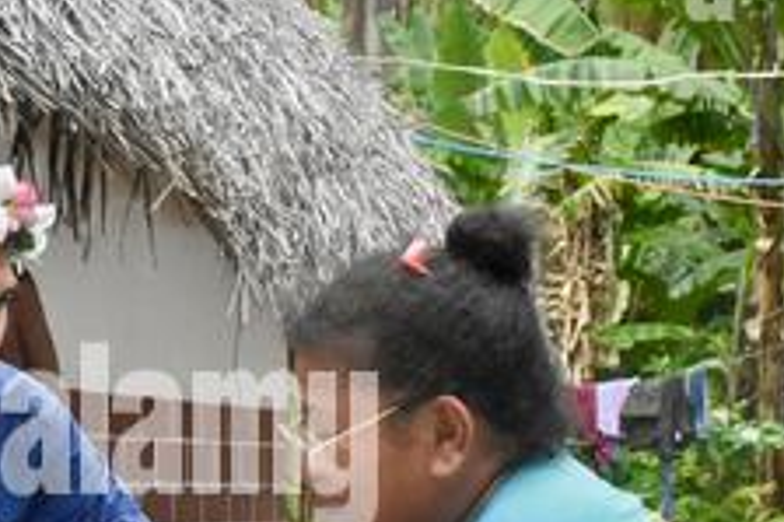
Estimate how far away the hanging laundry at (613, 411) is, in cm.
965.6
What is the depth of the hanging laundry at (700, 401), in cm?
1018.8
